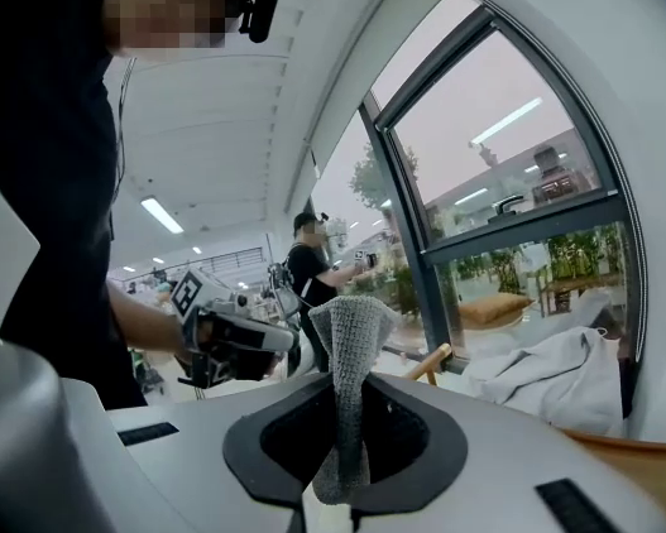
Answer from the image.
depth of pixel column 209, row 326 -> about 195 millimetres
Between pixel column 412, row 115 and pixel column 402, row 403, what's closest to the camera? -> pixel column 402, row 403
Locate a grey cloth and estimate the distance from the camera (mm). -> column 349, row 375, 87 millimetres
